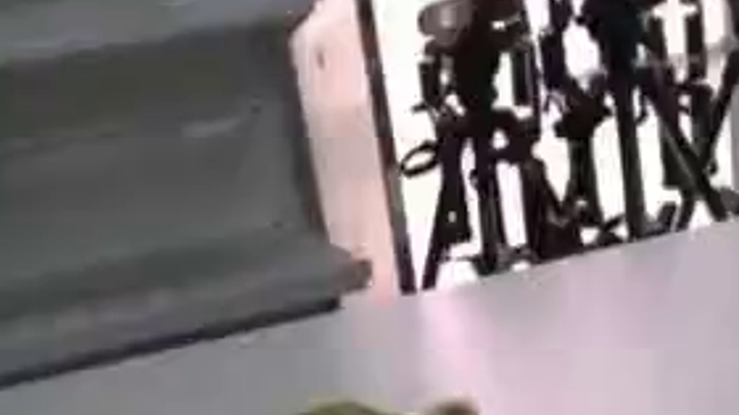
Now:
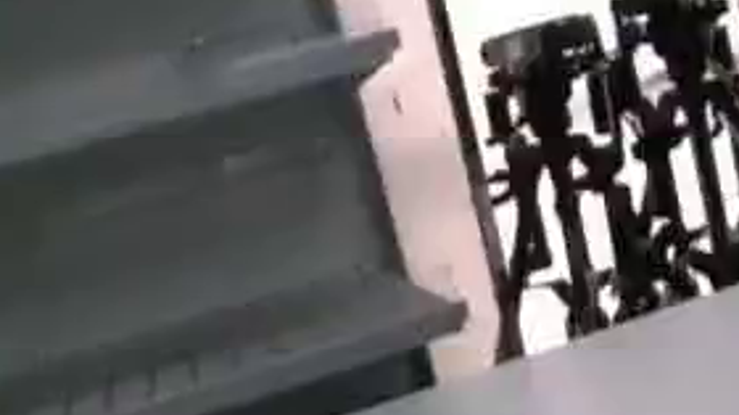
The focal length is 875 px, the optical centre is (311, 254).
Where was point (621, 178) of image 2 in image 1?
[538, 152]
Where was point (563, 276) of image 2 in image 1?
[478, 248]
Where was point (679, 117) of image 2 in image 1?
[607, 101]
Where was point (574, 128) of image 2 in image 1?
[499, 100]
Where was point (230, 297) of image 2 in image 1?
[147, 244]
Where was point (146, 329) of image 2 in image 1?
[58, 269]
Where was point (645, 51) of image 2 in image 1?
[577, 32]
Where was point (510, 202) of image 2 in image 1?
[434, 171]
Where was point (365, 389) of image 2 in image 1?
hidden
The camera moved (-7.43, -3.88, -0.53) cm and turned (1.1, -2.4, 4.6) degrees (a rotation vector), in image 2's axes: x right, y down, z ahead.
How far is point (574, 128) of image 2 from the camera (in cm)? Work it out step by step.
In image 1: (499, 100)
Lens distortion: small
Corrected for the turn = (499, 100) rotated by (-1.1, 2.4, -4.6) degrees = (525, 100)
Parallax in x = 525 - 574 = -49 px
Pixels from centre = 525 - 311 = 214 px
Depth = (focal length * move right - pixels from centre * move ahead) / parallax = (875 * (-7.43) - 214 * (-0.53)) / (-49) = (-6501.25 - (-113.42)) / (-49) = -6387.83 / (-49) = 130.4 cm
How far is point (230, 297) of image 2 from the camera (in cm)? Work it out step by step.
In image 1: (147, 244)
Lens distortion: small
Corrected for the turn = (147, 244) rotated by (-1.1, 2.4, -4.6) degrees = (185, 272)
Parallax in x = 185 - 230 = -45 px
Pixels from centre = 185 - 311 = -126 px
Depth = (focal length * move right - pixels from centre * move ahead) / parallax = (875 * (-7.43) - (-126) * (-0.53)) / (-45) = (-6501.25 - 66.78) / (-45) = -6568.03 / (-45) = 146.0 cm
